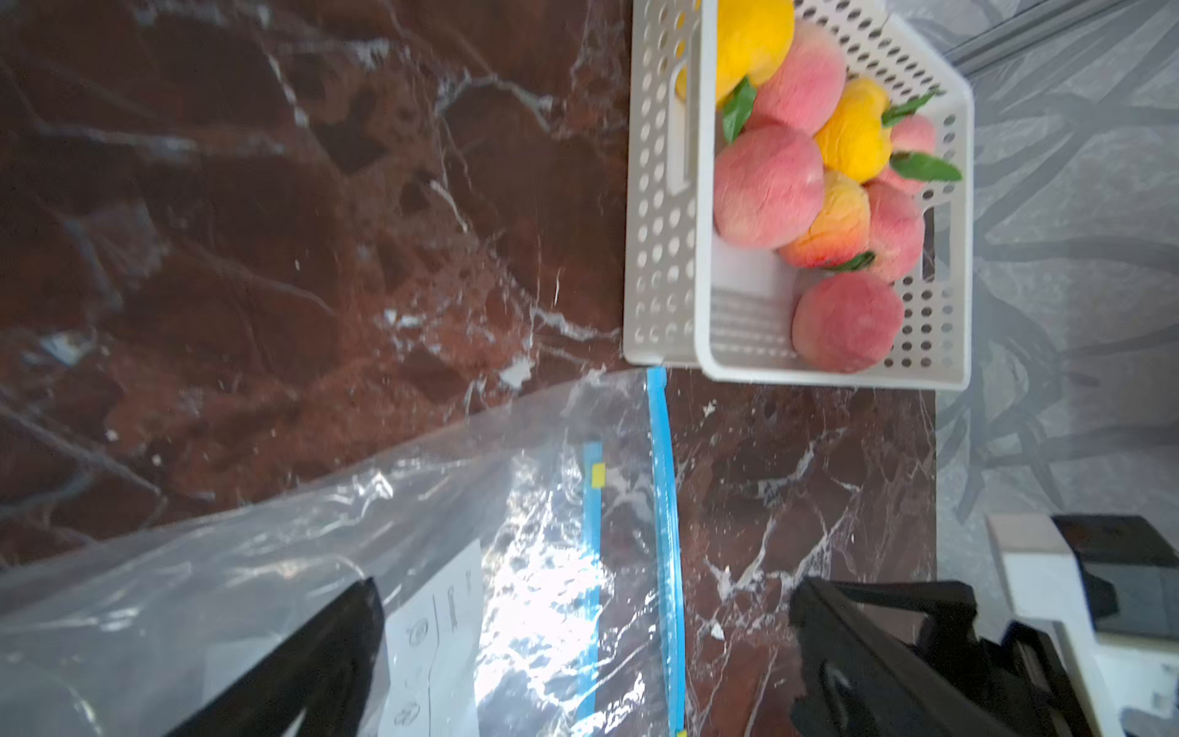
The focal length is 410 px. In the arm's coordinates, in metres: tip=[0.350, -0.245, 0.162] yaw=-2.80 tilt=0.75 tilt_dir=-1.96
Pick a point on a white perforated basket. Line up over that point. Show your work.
White perforated basket: pixel (739, 326)
Where the gripper would land: (444, 486)
Gap right in the picture ~ 0.226 m
Gap up in the picture ~ 0.096 m
Picture right, in the arm's axes = (cos(yaw), sin(yaw)) = (cos(-2.80), sin(-2.80)) = (-0.942, -0.335)
Picture up, in the arm's axes = (-sin(yaw), cos(yaw)) = (0.335, -0.942)
Move = gap right * picture right + gap up * picture up = 0.226 * (-0.942, -0.335) + 0.096 * (0.335, -0.942) = (-0.181, -0.166) m
New position = tip + move = (0.350, -0.245) + (-0.181, -0.166) = (0.169, -0.411) m
Length of the move = sqrt((-0.181)**2 + (-0.166)**2) = 0.246 m
Lined up already (within 0.02 m)? 0.246 >= 0.02, so no
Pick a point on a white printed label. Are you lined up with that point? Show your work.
White printed label: pixel (431, 631)
Where the gripper would land: (444, 486)
Gap right in the picture ~ -0.004 m
Gap up in the picture ~ -0.068 m
Picture right, in the arm's axes = (cos(yaw), sin(yaw)) = (cos(-2.80), sin(-2.80)) = (-0.942, -0.335)
Picture up, in the arm's axes = (-sin(yaw), cos(yaw)) = (0.335, -0.942)
Move = gap right * picture right + gap up * picture up = -0.004 * (-0.942, -0.335) + (-0.068) * (0.335, -0.942) = (-0.019, 0.065) m
New position = tip + move = (0.350, -0.245) + (-0.019, 0.065) = (0.331, -0.180) m
Length of the move = sqrt((-0.019)**2 + 0.065**2) = 0.068 m
Lined up (within 0.02 m)? 0.068 >= 0.02, so no
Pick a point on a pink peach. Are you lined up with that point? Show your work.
Pink peach: pixel (898, 223)
Where the gripper would land: (444, 486)
Gap right in the picture ~ 0.338 m
Gap up in the picture ~ 0.174 m
Picture right, in the arm's axes = (cos(yaw), sin(yaw)) = (cos(-2.80), sin(-2.80)) = (-0.942, -0.335)
Picture up, in the arm's axes = (-sin(yaw), cos(yaw)) = (0.335, -0.942)
Move = gap right * picture right + gap up * picture up = 0.338 * (-0.942, -0.335) + 0.174 * (0.335, -0.942) = (-0.260, -0.277) m
New position = tip + move = (0.350, -0.245) + (-0.260, -0.277) = (0.090, -0.522) m
Length of the move = sqrt((-0.260)**2 + (-0.277)**2) = 0.380 m
Lined up (within 0.02 m)? 0.380 >= 0.02, so no
